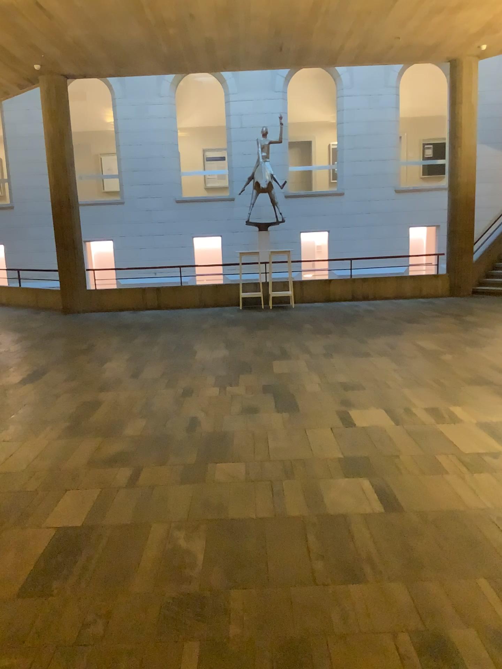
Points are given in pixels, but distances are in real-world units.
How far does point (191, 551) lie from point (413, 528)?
1.14 meters

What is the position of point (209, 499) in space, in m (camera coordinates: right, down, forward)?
(-0.24, 1.01, 3.27)

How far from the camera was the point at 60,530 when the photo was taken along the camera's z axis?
9.73 feet

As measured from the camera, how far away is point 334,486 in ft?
11.0

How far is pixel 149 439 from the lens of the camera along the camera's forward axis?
425cm

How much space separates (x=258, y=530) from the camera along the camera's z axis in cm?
290

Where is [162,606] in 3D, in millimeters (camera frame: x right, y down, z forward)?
(-371, 1179, 2344)

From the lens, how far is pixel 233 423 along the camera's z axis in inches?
179

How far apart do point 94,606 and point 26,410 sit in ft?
9.65

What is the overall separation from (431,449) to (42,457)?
2.74 metres

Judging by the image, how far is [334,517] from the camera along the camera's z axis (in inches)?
118

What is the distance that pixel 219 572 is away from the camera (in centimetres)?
256

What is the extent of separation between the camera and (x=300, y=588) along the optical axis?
243cm

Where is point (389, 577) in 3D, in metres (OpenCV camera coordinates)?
(0.62, 1.12, 2.47)

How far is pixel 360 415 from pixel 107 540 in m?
2.42

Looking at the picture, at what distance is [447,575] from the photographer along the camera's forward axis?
2.47 metres
